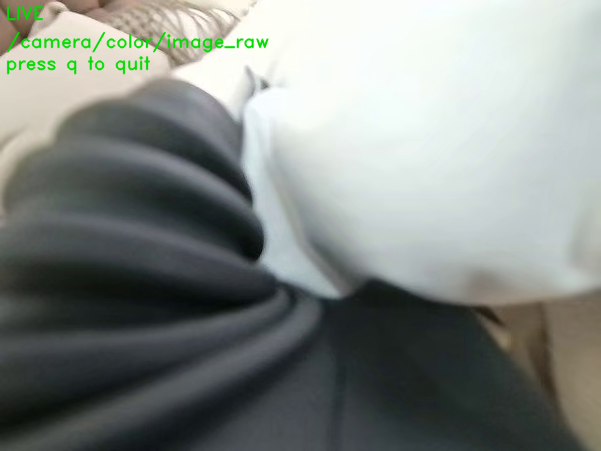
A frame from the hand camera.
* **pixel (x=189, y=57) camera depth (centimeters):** 67.3
